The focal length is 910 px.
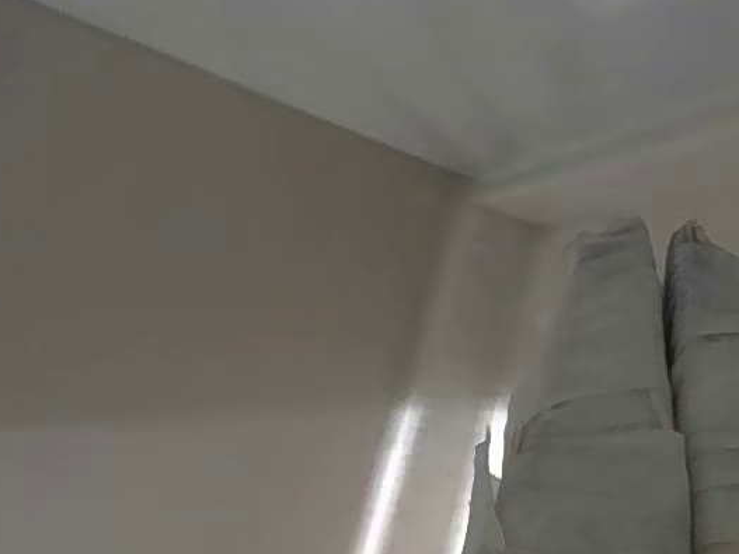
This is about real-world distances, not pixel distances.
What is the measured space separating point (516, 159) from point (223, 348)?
6.79 inches

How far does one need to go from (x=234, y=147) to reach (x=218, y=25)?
0.260ft

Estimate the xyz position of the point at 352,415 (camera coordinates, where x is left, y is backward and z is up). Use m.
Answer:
(0.007, -0.489, -0.074)

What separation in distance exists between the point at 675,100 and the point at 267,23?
0.172m

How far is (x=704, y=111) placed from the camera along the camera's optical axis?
31.1 cm

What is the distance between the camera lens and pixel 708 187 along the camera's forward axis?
12.55 inches

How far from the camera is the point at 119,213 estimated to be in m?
0.461

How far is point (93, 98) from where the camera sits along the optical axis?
460 millimetres

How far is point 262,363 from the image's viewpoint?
0.477 metres

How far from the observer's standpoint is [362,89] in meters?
0.429

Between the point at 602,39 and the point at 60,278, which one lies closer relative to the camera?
the point at 602,39

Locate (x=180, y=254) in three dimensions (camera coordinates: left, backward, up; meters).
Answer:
(0.088, -0.468, 0.010)

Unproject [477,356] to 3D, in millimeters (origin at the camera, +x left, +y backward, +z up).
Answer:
(-58, -486, -43)

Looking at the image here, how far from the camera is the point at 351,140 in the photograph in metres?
0.492

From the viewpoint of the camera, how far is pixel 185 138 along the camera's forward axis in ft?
1.545

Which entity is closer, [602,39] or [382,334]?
[602,39]

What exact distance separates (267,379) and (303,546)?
0.291 ft

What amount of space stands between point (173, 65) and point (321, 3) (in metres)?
0.137

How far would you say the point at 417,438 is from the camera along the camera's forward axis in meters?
0.483

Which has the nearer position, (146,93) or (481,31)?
(481,31)

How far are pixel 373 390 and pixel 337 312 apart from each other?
0.046 m
